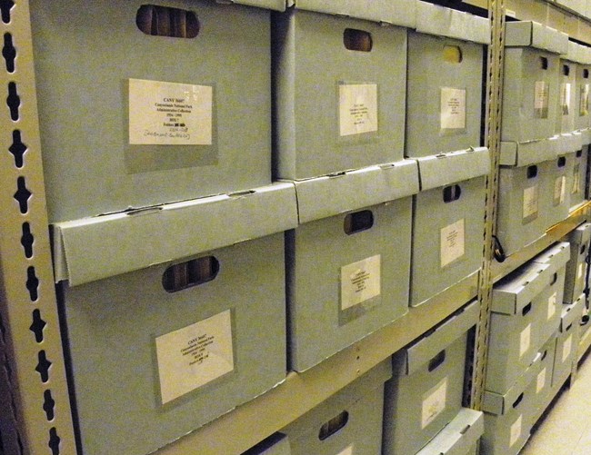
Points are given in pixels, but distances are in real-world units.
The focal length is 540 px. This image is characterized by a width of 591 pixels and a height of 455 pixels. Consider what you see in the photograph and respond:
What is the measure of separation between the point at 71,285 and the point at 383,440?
0.75 m

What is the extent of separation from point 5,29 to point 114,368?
30cm

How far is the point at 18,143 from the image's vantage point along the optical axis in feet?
1.37

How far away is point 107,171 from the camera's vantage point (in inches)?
19.1

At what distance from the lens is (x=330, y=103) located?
696 mm

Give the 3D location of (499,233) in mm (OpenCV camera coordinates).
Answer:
(467, 15, 1235)

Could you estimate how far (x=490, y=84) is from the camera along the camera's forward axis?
115 centimetres

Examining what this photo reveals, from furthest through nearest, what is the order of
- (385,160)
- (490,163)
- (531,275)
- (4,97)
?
(531,275), (490,163), (385,160), (4,97)

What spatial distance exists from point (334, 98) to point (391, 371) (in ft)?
1.70

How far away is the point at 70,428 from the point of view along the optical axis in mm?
480

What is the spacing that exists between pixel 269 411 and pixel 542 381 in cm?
127

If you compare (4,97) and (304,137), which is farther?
(304,137)

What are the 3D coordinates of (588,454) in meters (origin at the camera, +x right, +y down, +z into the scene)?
(0.88, 0.68, 1.61)

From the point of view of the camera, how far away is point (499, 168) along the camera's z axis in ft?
4.02

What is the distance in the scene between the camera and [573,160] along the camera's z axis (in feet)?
5.41

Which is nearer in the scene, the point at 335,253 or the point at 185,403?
the point at 185,403

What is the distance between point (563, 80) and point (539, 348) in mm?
759

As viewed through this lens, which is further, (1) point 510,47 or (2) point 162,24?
(1) point 510,47

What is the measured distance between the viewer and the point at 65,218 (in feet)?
1.51

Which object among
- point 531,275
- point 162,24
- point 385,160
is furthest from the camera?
point 531,275

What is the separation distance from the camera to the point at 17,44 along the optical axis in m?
0.40

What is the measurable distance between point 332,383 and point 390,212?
277 mm

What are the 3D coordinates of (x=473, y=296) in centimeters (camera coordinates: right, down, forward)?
(39, 15, 118)
